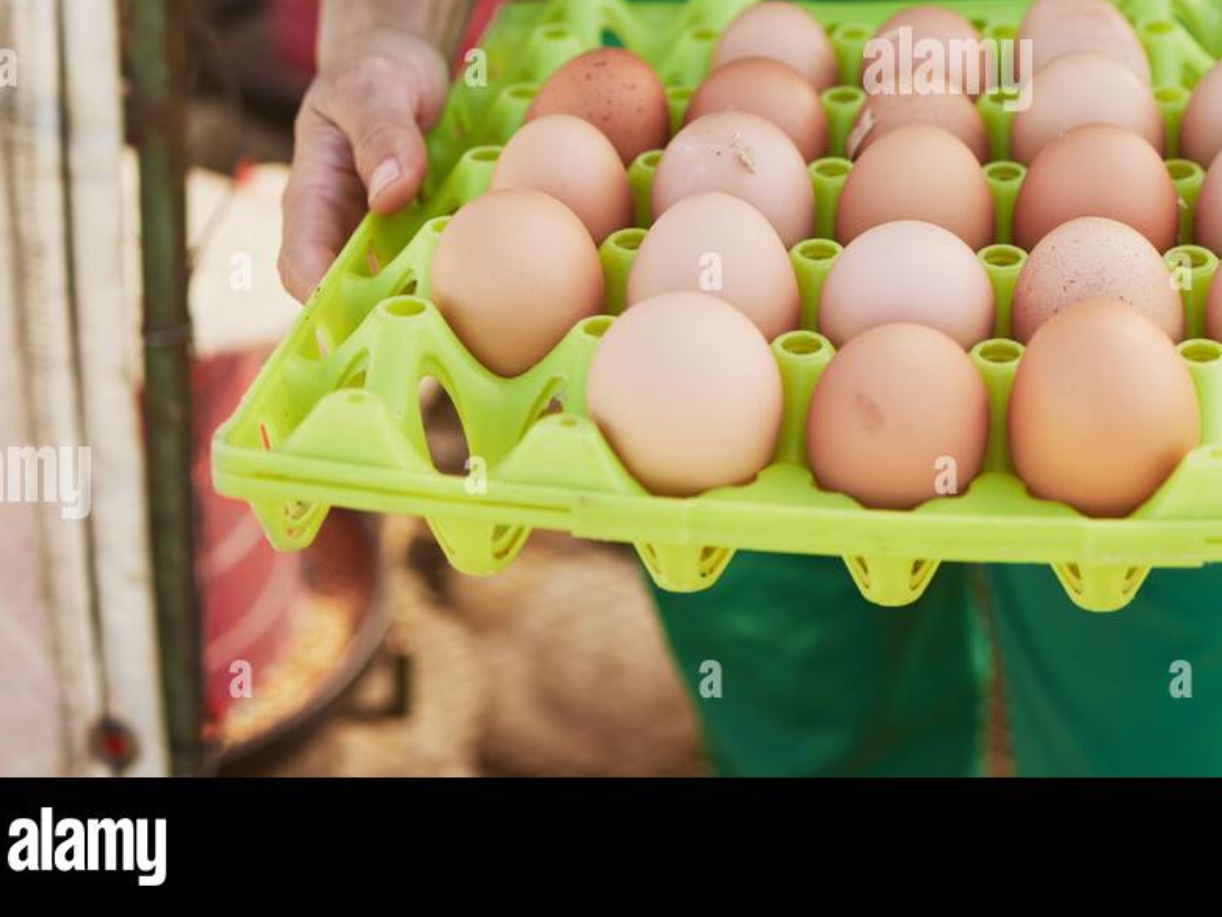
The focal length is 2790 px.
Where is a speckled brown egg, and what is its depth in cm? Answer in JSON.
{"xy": [1102, 408], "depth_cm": 66.4}
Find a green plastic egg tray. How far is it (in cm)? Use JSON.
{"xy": [1221, 507], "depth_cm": 65.0}
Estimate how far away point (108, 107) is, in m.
0.82
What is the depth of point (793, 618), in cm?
87.9
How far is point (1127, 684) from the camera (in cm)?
86.5
